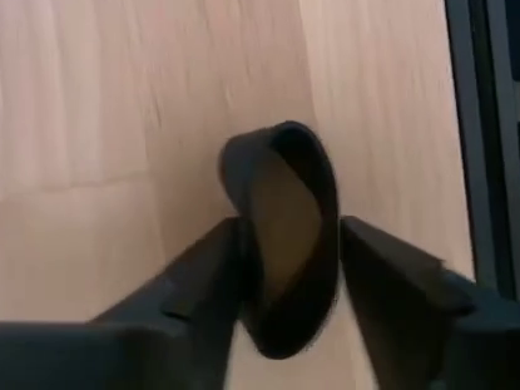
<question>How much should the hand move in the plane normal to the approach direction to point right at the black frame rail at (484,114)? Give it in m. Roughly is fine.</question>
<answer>0.06 right, 0.03 up</answer>
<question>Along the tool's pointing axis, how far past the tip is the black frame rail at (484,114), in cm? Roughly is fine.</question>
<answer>2</answer>
